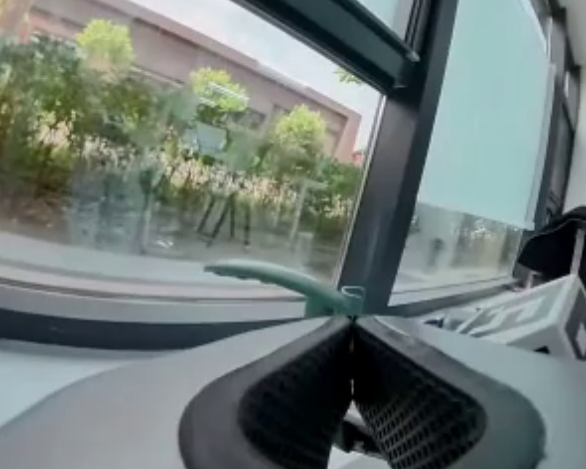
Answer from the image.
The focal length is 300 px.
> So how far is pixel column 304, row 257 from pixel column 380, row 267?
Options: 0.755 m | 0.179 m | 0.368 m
0.179 m
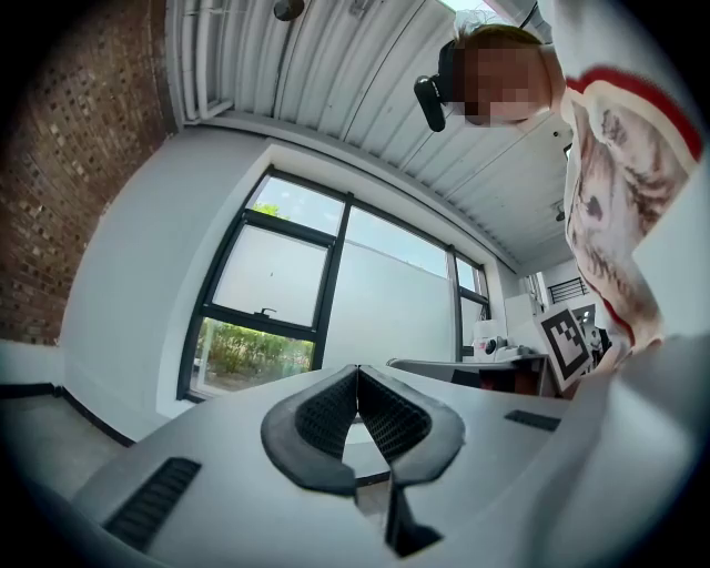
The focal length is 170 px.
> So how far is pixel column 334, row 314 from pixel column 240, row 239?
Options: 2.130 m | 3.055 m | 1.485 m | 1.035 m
1.035 m
